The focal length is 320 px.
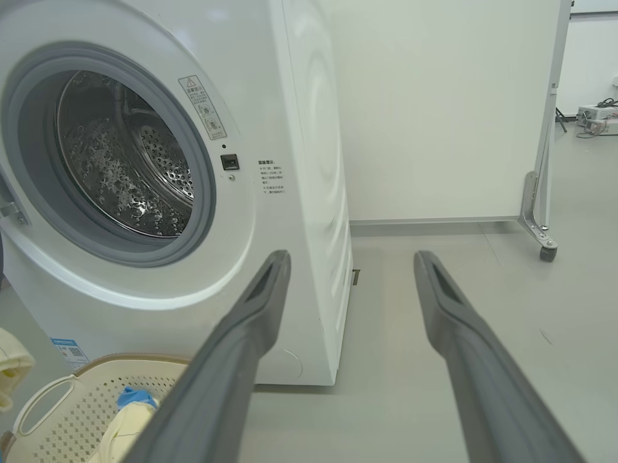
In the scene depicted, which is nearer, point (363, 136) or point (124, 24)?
point (124, 24)

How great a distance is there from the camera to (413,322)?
751 mm

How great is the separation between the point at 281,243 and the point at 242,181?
0.101 meters

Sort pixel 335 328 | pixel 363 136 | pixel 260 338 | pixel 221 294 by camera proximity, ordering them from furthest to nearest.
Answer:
pixel 363 136
pixel 335 328
pixel 221 294
pixel 260 338

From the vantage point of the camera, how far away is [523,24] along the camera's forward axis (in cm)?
77.8

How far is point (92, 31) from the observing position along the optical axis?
40.4 centimetres

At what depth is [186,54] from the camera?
0.390 m

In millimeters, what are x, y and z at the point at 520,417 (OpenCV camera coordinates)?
(41, 36, 54)

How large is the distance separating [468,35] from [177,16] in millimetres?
768

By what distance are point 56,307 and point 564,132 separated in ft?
10.067

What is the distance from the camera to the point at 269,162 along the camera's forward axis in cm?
41.9

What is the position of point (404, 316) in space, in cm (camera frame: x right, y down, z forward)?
(24.2, 21.7, 77.4)

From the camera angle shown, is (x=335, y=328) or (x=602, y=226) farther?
(x=602, y=226)

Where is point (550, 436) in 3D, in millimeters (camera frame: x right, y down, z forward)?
(44, 38, 50)

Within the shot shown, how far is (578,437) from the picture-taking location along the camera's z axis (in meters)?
0.435

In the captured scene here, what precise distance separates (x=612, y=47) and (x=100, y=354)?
357.5cm

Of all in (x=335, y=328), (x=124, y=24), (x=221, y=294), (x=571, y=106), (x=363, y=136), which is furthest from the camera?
(x=571, y=106)

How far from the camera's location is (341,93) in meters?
0.938

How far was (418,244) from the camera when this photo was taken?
42.67 inches

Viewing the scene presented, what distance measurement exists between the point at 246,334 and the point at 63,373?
0.956 m

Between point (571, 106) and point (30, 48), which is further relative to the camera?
point (571, 106)

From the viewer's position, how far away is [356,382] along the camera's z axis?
2.039ft

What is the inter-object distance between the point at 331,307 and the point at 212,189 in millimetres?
297
